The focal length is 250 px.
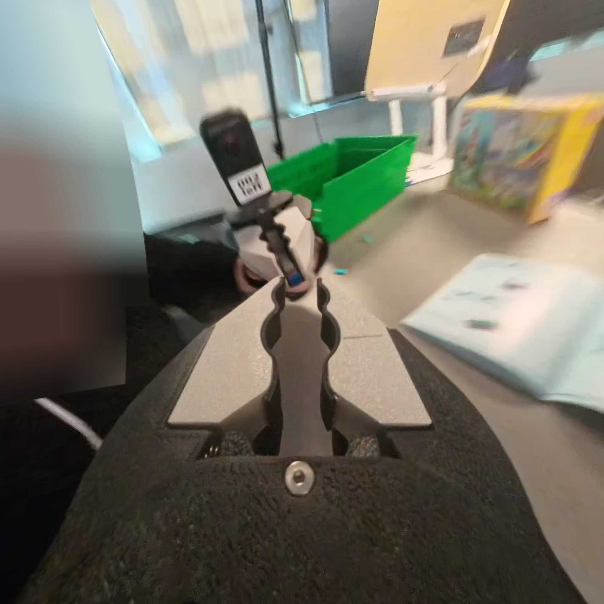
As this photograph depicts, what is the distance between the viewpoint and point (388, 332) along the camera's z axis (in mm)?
94

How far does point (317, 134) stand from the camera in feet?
8.478

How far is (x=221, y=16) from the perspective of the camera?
6.691 feet

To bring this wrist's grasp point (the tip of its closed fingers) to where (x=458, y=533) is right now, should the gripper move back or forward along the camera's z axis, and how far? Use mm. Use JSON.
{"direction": "back", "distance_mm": 110}

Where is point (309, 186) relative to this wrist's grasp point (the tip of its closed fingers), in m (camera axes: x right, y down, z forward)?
(0.019, -0.263, 0.453)

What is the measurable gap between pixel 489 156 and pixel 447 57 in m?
0.223

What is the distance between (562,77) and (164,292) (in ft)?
13.402

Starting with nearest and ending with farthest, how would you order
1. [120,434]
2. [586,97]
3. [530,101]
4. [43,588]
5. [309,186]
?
[43,588]
[120,434]
[586,97]
[530,101]
[309,186]

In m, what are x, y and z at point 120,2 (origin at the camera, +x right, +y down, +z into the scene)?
(-1.371, -2.264, 1.913)

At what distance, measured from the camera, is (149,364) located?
266 millimetres

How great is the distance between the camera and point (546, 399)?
0.196m

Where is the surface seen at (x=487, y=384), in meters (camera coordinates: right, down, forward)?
(0.157, 0.070, 0.215)

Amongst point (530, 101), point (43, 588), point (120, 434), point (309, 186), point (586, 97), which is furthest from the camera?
point (309, 186)

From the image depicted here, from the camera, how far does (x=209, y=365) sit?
3.17 inches

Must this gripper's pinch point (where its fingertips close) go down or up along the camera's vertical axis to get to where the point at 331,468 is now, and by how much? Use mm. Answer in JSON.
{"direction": "down", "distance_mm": 47}

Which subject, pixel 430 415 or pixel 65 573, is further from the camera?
pixel 430 415

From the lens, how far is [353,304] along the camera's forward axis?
110 mm

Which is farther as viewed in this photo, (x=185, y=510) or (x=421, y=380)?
(x=421, y=380)

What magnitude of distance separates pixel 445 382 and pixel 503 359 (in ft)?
0.618

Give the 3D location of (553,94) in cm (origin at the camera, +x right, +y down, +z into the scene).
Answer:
(252.5, -207.7, 254.0)

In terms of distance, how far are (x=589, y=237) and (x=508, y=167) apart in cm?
14.4

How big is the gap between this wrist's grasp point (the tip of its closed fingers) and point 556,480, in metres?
0.207

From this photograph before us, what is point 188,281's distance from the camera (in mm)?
367

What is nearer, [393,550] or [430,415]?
[393,550]

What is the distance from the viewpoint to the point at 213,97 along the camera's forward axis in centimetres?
233.9

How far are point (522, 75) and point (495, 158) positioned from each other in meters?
1.469

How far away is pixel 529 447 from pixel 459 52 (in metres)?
0.611
